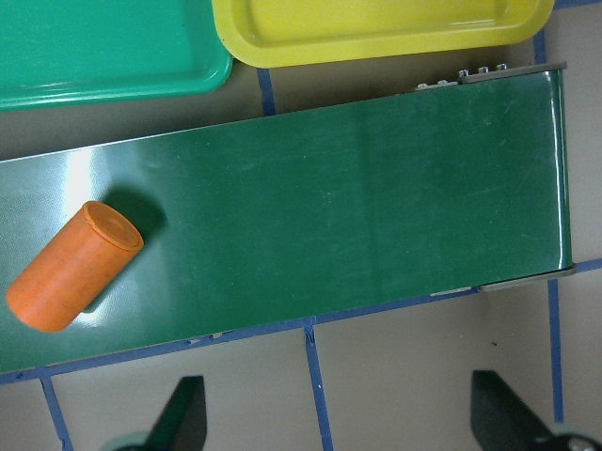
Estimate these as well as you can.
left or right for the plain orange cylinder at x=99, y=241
left
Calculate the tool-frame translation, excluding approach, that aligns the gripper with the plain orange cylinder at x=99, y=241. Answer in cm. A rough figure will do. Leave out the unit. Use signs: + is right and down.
(-14, -3)
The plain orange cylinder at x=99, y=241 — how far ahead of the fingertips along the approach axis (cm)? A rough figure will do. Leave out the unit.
12
